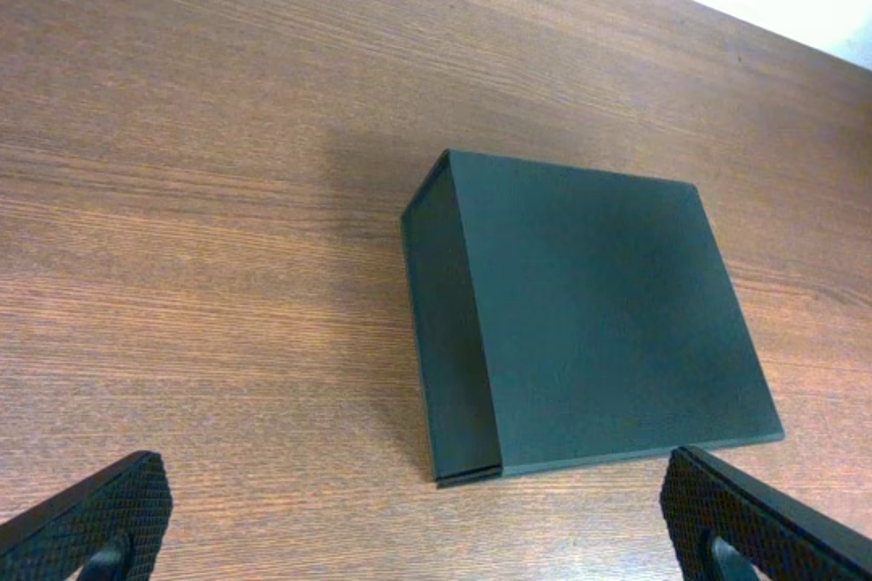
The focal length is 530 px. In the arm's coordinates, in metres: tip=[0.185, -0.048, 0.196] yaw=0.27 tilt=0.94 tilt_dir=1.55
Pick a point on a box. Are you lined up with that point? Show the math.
Box: at (588, 360)
Going straight down, the gripper lands at: (271, 509)
Gap right in the image ≈ 0.147 m
Gap up in the image ≈ 0.074 m
Image right, in the arm's axes = (cos(yaw), sin(yaw)) = (cos(0.27), sin(0.27)) = (0.964, 0.267)
Image up, in the arm's axes = (-sin(yaw), cos(yaw)) = (-0.267, 0.964)
Move = gap right × image right + gap up × image up = 0.147 × (0.964, 0.267) + 0.074 × (-0.267, 0.964) = (0.122, 0.111) m
Goal = tip + move = (0.185, -0.048) + (0.122, 0.111) = (0.307, 0.063) m
Length of the move = √(0.122² + 0.111²) = 0.165 m
Lined up (within 0.02 m)? 0.165 ≥ 0.02, so no
